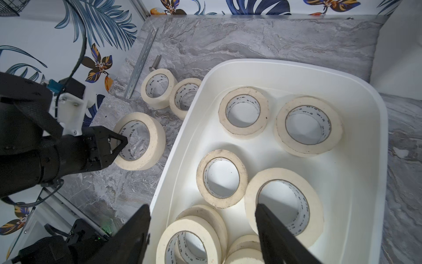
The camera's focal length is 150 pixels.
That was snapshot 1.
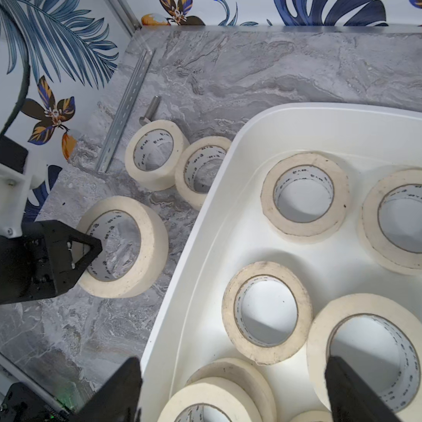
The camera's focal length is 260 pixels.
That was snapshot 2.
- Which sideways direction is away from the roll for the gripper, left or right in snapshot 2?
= left
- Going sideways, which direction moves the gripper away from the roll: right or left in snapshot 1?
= left
